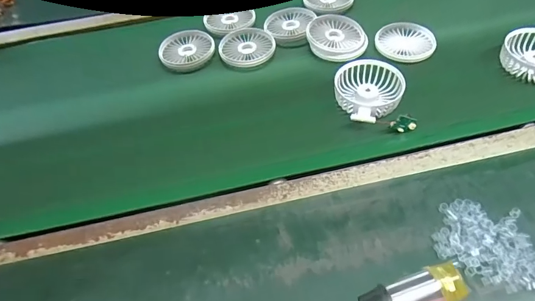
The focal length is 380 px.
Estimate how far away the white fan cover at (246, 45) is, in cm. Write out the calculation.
Endpoints: (218, 47), (275, 47)
Physical span ≈ 9.1 cm
Span in the image = 275 − 218 = 57 px
Distance = focal length × physical span ÷ span in the image = 380 × 9.1 ÷ 57 = 60.7 cm
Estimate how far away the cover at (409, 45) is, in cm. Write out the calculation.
Endpoints: (374, 42), (436, 42)
Physical span ≈ 9.5 cm
Span in the image = 436 − 374 = 62 px
Distance = focal length × physical span ÷ span in the image = 380 × 9.5 ÷ 62 = 58.2 cm
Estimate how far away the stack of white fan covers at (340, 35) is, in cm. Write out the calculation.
Endpoints: (306, 37), (367, 38)
Physical span ≈ 9.4 cm
Span in the image = √((367 − 306)² + (38 − 37)²) = 61 px
Distance = focal length × physical span ÷ span in the image = 380 × 9.4 ÷ 61 = 58.6 cm
